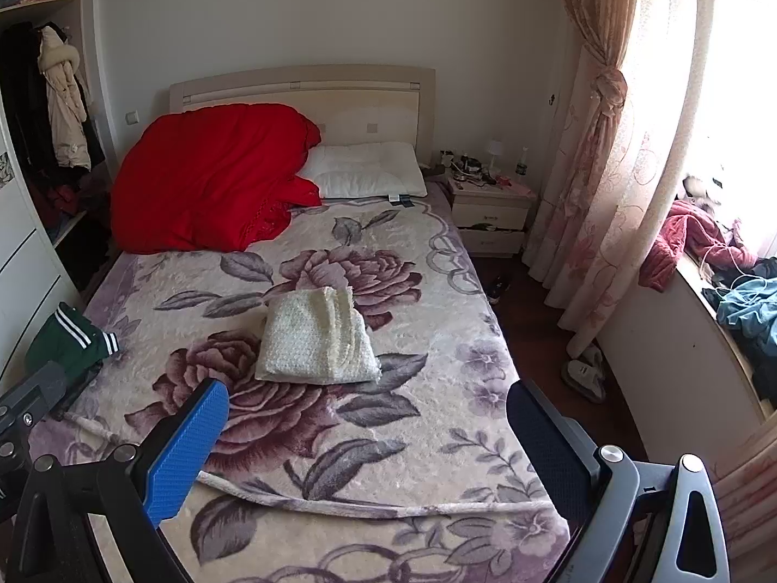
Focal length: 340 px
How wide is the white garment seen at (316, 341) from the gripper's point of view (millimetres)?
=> roughly 236 mm
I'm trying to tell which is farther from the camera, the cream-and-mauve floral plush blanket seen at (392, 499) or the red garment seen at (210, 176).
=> Looks like the red garment.
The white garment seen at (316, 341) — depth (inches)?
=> Roughly 28.1 in.
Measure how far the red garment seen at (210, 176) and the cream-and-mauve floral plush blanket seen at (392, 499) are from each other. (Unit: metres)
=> Somewhere around 1.112 m.
